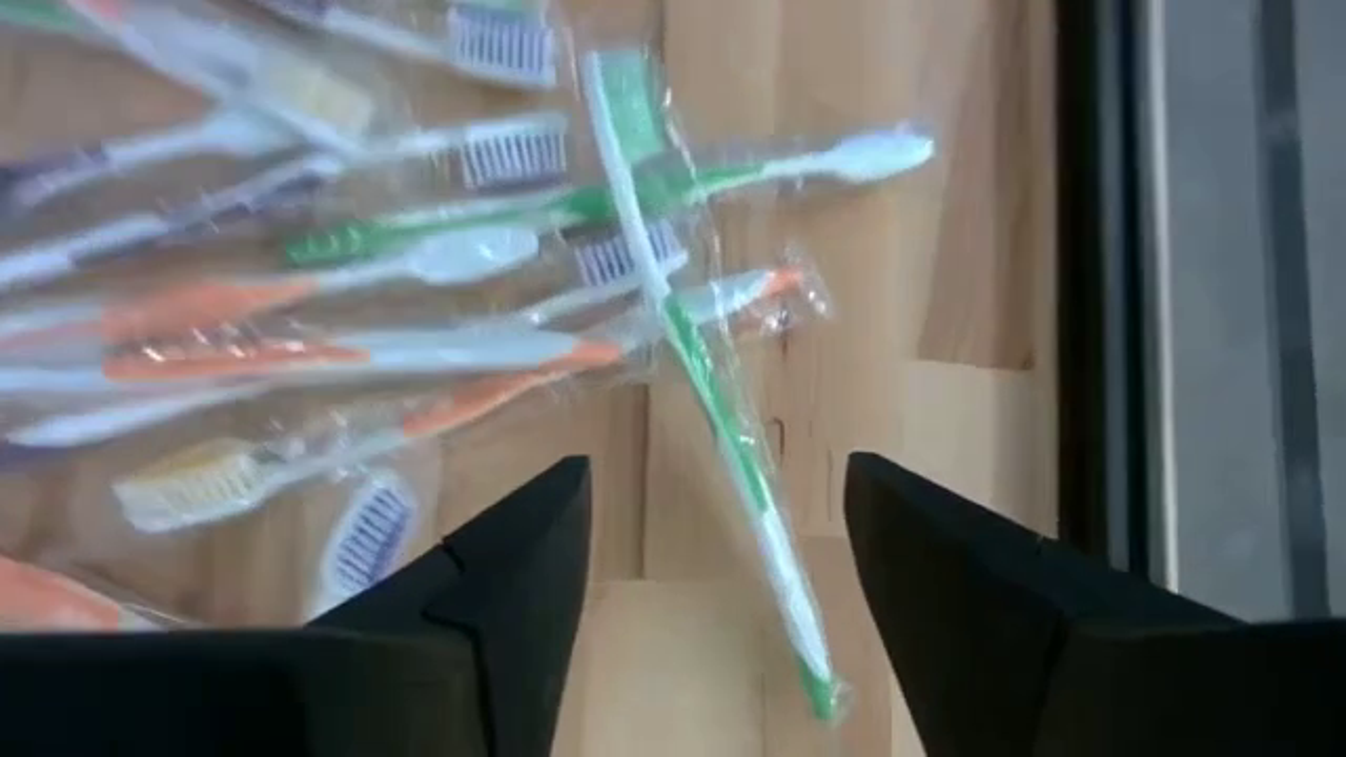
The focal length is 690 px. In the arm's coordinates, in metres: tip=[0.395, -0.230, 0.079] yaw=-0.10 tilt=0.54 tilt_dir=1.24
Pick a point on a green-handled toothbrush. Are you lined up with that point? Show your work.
Green-handled toothbrush: pixel (705, 360)
Where the gripper would land: (666, 492)
Offset right in the picture ≈ 0.008 m
Offset up in the picture ≈ 0.033 m
Picture right, in the arm's axes = (cos(yaw), sin(yaw)) = (cos(-0.10), sin(-0.10)) = (0.995, -0.100)
Picture up, in the arm's axes = (-sin(yaw), cos(yaw)) = (0.100, 0.995)
Move = offset right × picture right + offset up × picture up = 0.008 × (0.995, -0.100) + 0.033 × (0.100, 0.995) = (0.011, 0.032) m
New position = tip + move = (0.395, -0.230) + (0.011, 0.032) = (0.406, -0.198) m
Distance to move = √(0.011² + 0.032²) = 0.034 m
Lined up (within 0.02 m)? 0.034 ≥ 0.02, so no
